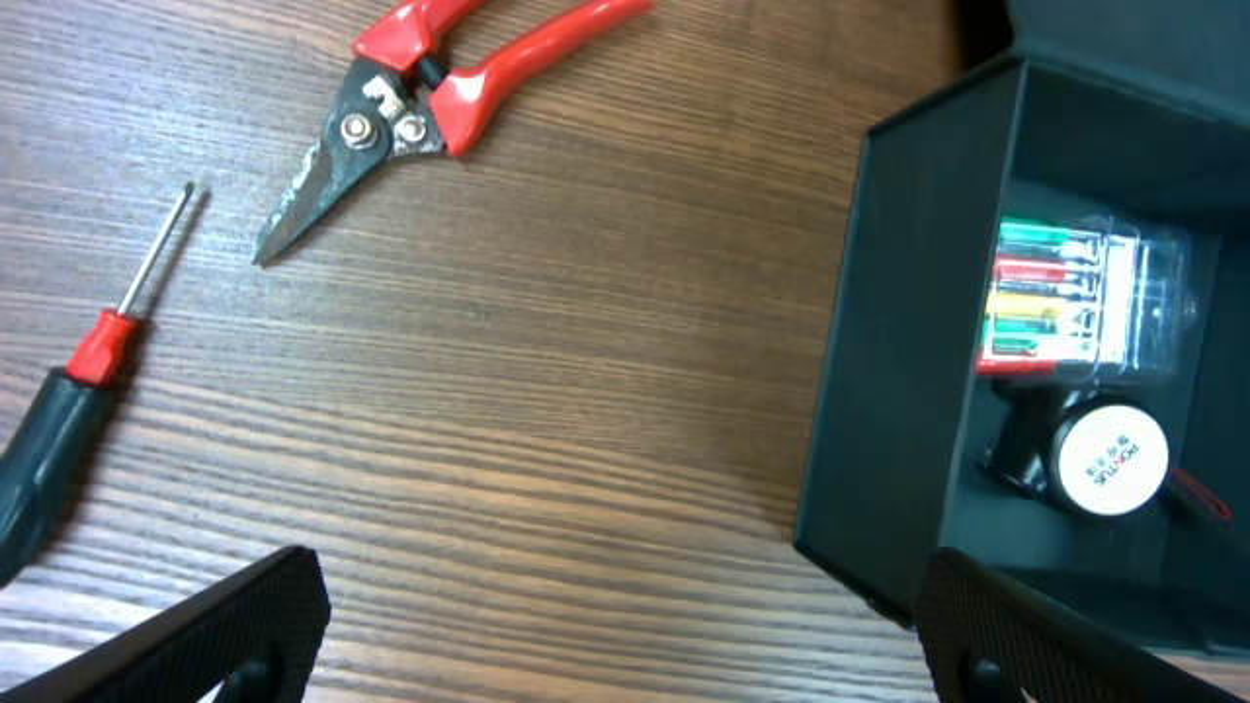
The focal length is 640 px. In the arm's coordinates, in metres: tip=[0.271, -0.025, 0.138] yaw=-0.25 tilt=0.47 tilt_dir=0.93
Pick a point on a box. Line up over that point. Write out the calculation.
Box: pixel (1090, 125)
Spot straight below the gripper: (548, 429)
Gap right in the image ~ 0.188 m
Gap up in the image ~ 0.113 m
Image right, in the arm's axes = (cos(yaw), sin(yaw)) = (cos(-0.25), sin(-0.25)) = (0.969, -0.247)
Image up, in the arm's axes = (-sin(yaw), cos(yaw)) = (0.247, 0.969)
Move = gap right * image right + gap up * image up = 0.188 * (0.969, -0.247) + 0.113 * (0.247, 0.969) = (0.210, 0.063) m
Target = tip + move = (0.271, -0.025) + (0.210, 0.063) = (0.481, 0.038) m
Distance to move = sqrt(0.210**2 + 0.063**2) = 0.219 m
Lined up before the move (within 0.02 m)? 0.219 >= 0.02, so no
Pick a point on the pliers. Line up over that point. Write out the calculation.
Pliers: pixel (383, 125)
Spot straight below the gripper: (548, 429)
Gap right in the image ~ -0.059 m
Gap up in the image ~ 0.109 m
Image right, in the arm's axes = (cos(yaw), sin(yaw)) = (cos(-0.25), sin(-0.25)) = (0.969, -0.247)
Image up, in the arm's axes = (-sin(yaw), cos(yaw)) = (0.247, 0.969)
Move = gap right * image right + gap up * image up = -0.059 * (0.969, -0.247) + 0.109 * (0.247, 0.969) = (-0.030, 0.120) m
Target = tip + move = (0.271, -0.025) + (-0.030, 0.120) = (0.241, 0.095) m
Distance to move = sqrt((-0.030)**2 + 0.120**2) = 0.124 m
Lined up before the move (within 0.02 m)? 0.124 >= 0.02, so no
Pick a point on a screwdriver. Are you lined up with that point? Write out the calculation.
Screwdriver: pixel (45, 457)
Spot straight below the gripper: (548, 429)
Gap right in the image ~ -0.162 m
Gap up in the image ~ -0.004 m
Image right, in the arm's axes = (cos(yaw), sin(yaw)) = (cos(-0.25), sin(-0.25)) = (0.969, -0.247)
Image up, in the arm's axes = (-sin(yaw), cos(yaw)) = (0.247, 0.969)
Move = gap right * image right + gap up * image up = -0.162 * (0.969, -0.247) + (-0.004) * (0.247, 0.969) = (-0.158, 0.036) m
Target = tip + move = (0.271, -0.025) + (-0.158, 0.036) = (0.113, 0.011) m
Distance to move = sqrt((-0.158)**2 + 0.036**2) = 0.162 m
Lined up (within 0.02 m)? 0.162 >= 0.02, so no
